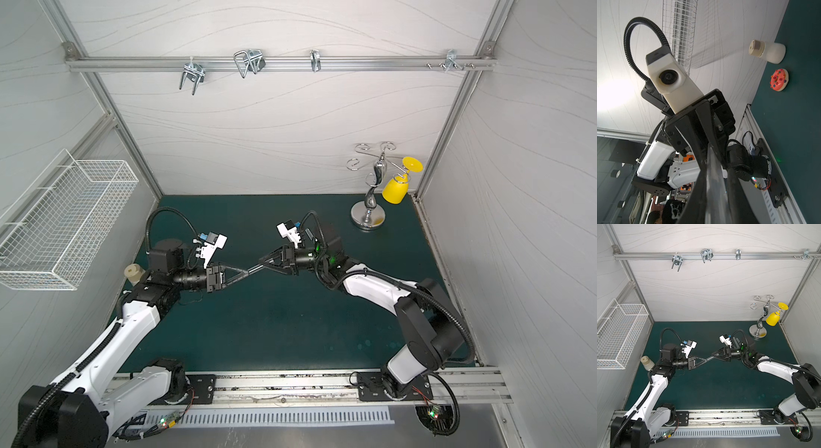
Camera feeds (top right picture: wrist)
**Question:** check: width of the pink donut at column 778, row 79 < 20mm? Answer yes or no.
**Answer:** No.

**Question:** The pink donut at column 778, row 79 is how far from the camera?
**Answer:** 41.6cm.

